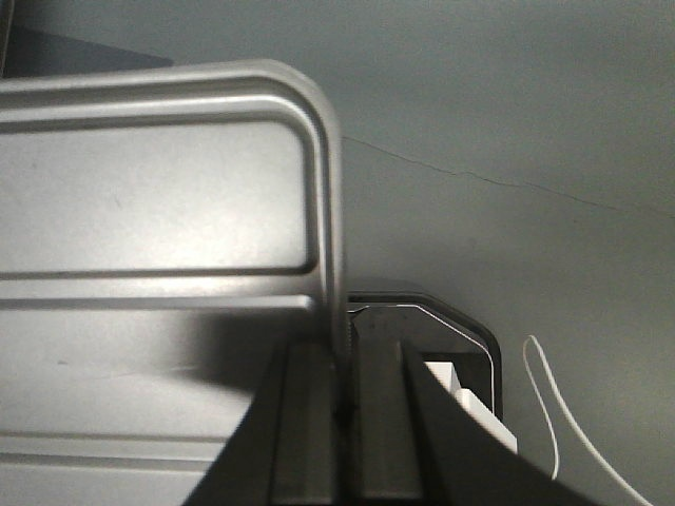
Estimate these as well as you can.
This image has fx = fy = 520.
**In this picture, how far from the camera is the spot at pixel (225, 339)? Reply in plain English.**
By my estimate, the spot at pixel (225, 339) is 124 millimetres from the camera.

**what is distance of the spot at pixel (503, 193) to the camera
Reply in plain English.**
From where the picture was taken, the spot at pixel (503, 193) is about 900 millimetres away.

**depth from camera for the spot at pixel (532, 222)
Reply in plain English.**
The depth of the spot at pixel (532, 222) is 922 millimetres.

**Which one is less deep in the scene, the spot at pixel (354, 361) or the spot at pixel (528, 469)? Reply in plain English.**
Of the spot at pixel (354, 361) and the spot at pixel (528, 469), the one in front from the camera's view is the spot at pixel (528, 469).

